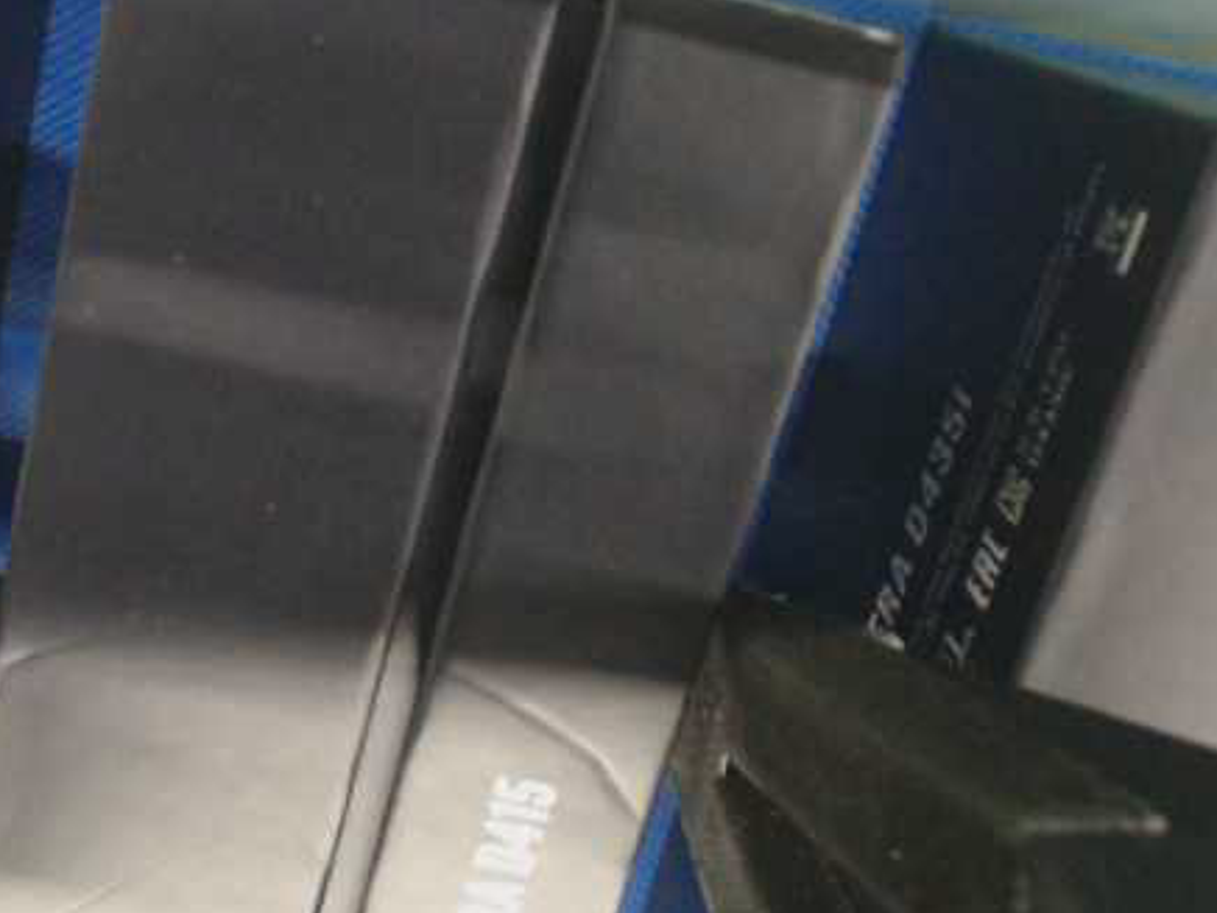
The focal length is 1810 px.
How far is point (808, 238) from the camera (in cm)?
12.5
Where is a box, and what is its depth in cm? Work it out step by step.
Pixel: (291, 294)
Edge pixels: (23, 494), (438, 567)
Size in the image = sqrt((438 - 23)^2 + (567 - 494)^2) = 421 px
Actual size ≈ 3.2 cm
Distance = focal length * actual size / size in the image = 1810 * 3.2 / 421 = 13.8 cm
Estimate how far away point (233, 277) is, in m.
0.13
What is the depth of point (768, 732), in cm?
13.5
